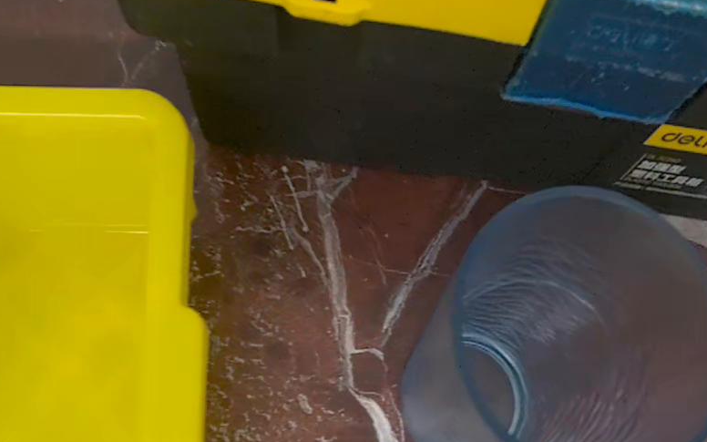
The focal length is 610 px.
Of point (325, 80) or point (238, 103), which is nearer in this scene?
point (325, 80)

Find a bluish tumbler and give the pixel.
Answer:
[571, 338]

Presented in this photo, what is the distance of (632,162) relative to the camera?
0.993 feet

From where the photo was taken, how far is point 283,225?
1.078 feet

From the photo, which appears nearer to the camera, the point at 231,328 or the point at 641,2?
the point at 641,2

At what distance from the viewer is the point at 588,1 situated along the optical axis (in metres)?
0.201

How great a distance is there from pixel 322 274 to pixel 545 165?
12.4 cm

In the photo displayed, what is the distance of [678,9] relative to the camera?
0.200 m

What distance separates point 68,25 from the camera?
36.1 centimetres

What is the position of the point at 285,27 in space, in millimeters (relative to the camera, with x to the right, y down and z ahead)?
(-24, -61, 227)

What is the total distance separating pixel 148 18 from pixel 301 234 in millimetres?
131

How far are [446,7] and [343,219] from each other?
144 millimetres

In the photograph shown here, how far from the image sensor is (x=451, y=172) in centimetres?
33.3

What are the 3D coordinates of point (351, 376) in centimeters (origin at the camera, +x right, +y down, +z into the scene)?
(-0.1, 7.4, 30.2)

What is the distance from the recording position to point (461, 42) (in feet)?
0.728

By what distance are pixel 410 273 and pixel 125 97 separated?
0.527 feet

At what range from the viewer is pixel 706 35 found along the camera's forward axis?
8.15 inches

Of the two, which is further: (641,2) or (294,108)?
(294,108)
